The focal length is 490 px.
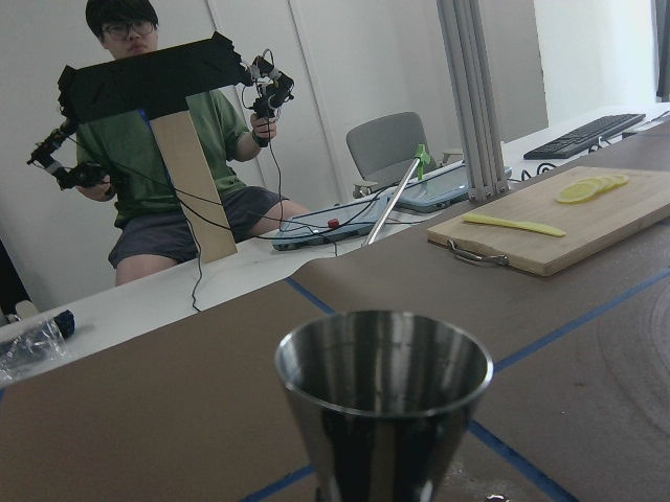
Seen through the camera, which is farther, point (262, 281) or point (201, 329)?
point (262, 281)

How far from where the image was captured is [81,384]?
0.59 meters

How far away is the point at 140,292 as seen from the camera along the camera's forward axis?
3.994ft

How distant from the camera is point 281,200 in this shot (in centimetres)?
163.7

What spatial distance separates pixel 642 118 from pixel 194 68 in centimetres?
138.7

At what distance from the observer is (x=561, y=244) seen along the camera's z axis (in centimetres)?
57.7

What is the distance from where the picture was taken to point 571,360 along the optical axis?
40.6 centimetres

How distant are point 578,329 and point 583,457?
15.5cm

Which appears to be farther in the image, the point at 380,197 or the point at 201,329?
the point at 380,197

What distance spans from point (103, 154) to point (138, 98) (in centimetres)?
51.2

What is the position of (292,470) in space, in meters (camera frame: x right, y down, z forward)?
(-0.033, 0.164, 0.369)

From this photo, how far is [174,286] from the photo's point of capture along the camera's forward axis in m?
1.20

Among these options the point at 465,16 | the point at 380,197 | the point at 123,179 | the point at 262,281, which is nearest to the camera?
the point at 465,16

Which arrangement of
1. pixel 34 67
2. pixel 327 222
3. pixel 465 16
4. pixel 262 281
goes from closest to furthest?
pixel 465 16 < pixel 262 281 < pixel 327 222 < pixel 34 67

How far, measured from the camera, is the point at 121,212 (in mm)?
1651

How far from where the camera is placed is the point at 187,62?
119.1cm

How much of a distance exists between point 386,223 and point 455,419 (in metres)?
1.02

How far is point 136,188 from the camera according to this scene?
161.8 centimetres

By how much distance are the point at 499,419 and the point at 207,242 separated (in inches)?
41.38

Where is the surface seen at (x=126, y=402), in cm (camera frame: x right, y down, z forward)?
(-22.6, 16.1, 52.6)

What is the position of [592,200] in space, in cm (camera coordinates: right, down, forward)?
(36.1, -7.5, 68.5)

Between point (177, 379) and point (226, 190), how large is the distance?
3.972ft
